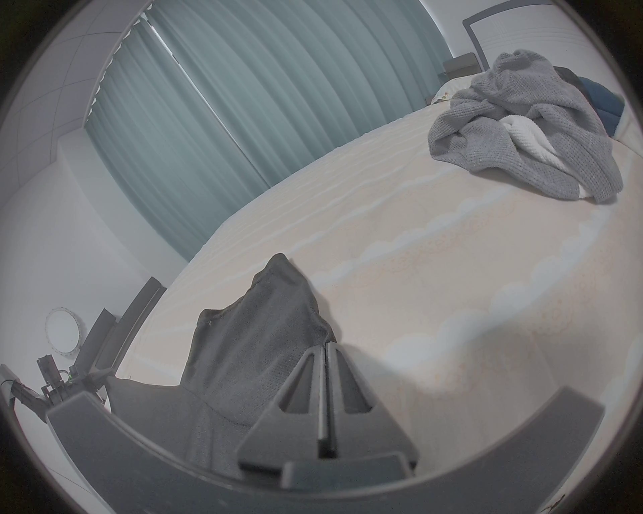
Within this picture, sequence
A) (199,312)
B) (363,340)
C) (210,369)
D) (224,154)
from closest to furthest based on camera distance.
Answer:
(363,340) < (210,369) < (199,312) < (224,154)

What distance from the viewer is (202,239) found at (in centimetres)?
170.0

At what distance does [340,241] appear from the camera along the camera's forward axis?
16.9 cm

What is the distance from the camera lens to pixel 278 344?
10.8cm

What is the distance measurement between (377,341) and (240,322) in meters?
0.12

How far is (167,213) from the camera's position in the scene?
148.8 cm

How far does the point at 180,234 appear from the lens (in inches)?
65.59

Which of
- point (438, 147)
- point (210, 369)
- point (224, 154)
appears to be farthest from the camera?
point (224, 154)

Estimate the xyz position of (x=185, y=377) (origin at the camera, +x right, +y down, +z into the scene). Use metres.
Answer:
(-0.132, 0.117, 0.119)

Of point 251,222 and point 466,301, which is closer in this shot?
point 466,301

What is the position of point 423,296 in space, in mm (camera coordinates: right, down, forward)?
(56, 22, 86)

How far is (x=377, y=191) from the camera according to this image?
203 mm

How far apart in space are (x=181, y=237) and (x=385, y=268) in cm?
232.6

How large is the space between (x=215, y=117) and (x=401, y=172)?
149.2cm

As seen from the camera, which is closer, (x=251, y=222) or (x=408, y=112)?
(x=251, y=222)

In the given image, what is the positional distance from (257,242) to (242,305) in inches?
7.55

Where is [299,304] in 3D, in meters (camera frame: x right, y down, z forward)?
(-0.016, 0.034, 0.120)

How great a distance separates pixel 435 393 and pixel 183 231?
2.30 meters

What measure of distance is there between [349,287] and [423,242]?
0.06 m

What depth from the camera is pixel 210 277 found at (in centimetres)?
34.5

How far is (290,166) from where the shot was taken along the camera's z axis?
118.3cm

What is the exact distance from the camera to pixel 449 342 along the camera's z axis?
0.207ft

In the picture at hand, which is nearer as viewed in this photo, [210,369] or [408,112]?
[210,369]
